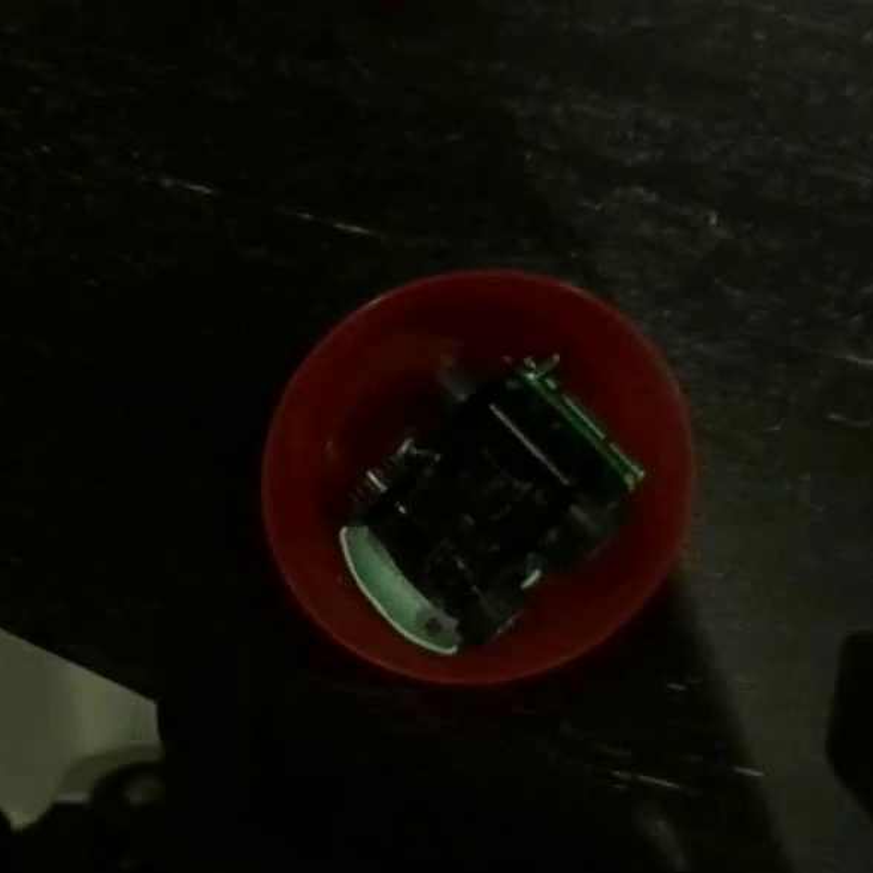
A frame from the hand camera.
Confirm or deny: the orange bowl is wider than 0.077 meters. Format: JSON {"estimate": true}
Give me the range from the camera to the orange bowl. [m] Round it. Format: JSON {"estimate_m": 0.33}
